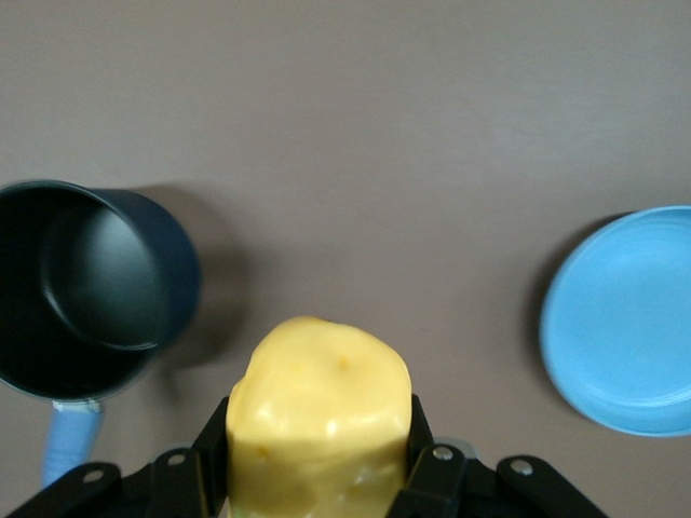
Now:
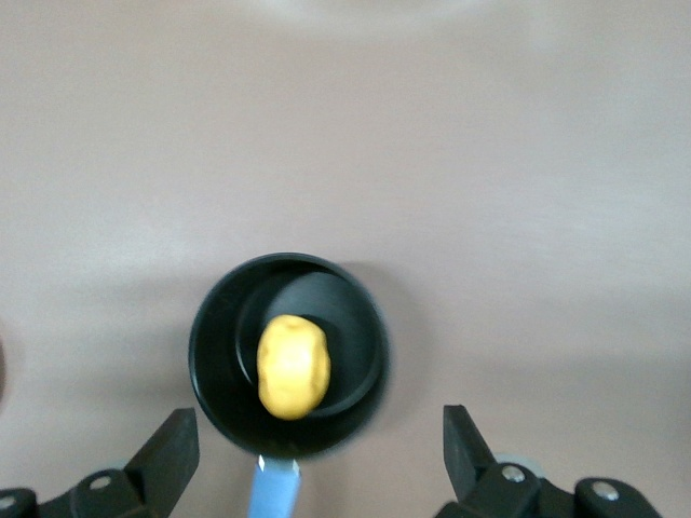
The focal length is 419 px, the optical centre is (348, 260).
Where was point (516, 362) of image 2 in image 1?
[334, 277]
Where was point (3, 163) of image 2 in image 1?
out of view
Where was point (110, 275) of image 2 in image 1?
out of view
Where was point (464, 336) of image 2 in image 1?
[279, 255]
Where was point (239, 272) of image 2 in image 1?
out of view
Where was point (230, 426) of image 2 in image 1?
[15, 372]
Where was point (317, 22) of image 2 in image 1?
out of view
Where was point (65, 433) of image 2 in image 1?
out of view
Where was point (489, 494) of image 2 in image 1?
on the gripper
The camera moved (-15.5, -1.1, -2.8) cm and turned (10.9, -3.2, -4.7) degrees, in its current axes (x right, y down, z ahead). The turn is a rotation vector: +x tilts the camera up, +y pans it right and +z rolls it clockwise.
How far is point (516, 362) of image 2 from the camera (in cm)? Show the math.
Match in image 1: (334, 277)
Lens distortion: small
Corrected for the turn = (334, 277) rotated by (-10.9, 3.2, 4.7) degrees = (353, 358)
Parallax in x = 353 - 516 = -163 px
Pixels from centre = 353 - 348 = 5 px
Depth = (focal length × move right - pixels from centre × move ahead) / parallax = (419 × (-15.5) - 5 × (-2.8)) / (-163) = (-6494.5 - (-14)) / (-163) = -6480.5 / (-163) = 39.8 cm
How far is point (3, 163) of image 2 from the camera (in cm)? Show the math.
Match in image 1: out of view, so can't triangulate
Depth by eye ≈ 47.0 cm
